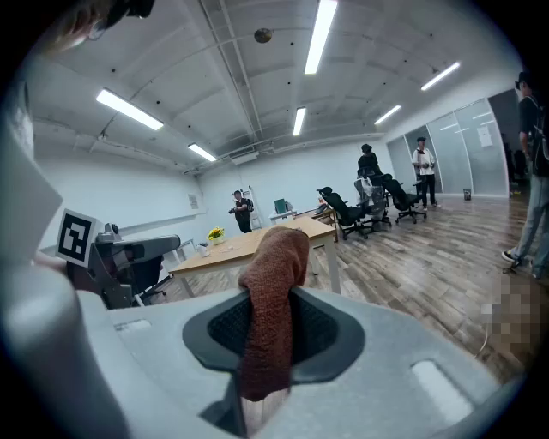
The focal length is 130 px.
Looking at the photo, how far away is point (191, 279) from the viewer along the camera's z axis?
2294 millimetres

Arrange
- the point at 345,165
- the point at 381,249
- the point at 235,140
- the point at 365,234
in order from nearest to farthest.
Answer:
the point at 381,249, the point at 365,234, the point at 235,140, the point at 345,165

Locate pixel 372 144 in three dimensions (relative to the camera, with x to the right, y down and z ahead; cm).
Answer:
(406.4, -323.0, 421.8)

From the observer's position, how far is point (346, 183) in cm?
449.9

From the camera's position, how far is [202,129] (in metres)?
2.699

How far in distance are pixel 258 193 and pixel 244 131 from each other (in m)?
2.163

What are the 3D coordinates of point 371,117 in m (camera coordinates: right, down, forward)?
(3.819, -4.196, 3.647)

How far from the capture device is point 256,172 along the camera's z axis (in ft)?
15.290

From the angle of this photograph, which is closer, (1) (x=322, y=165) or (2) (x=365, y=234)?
(2) (x=365, y=234)

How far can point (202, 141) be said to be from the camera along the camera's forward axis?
10.349ft

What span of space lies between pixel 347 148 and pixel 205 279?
624.8 centimetres

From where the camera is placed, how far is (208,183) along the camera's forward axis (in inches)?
188.23

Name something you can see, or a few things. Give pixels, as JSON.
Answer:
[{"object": "cloth", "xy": [273, 300]}]

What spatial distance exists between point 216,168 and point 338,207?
185.63 inches

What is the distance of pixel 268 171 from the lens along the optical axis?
182.28 inches

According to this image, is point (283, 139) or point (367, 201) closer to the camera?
point (367, 201)

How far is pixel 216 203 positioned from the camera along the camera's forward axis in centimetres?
485.1

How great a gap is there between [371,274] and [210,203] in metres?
5.368
